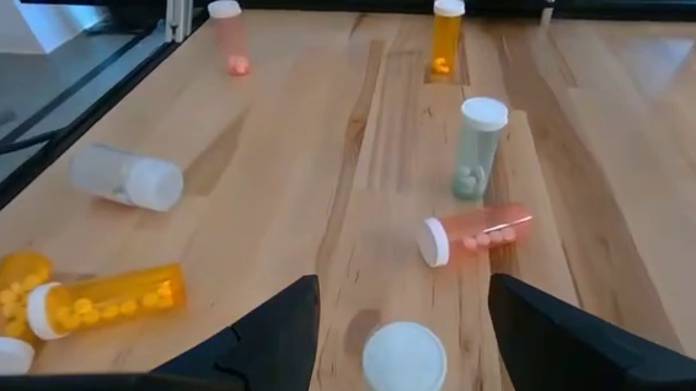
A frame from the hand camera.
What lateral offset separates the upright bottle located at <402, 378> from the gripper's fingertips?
2 mm left
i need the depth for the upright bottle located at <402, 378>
around 119 mm
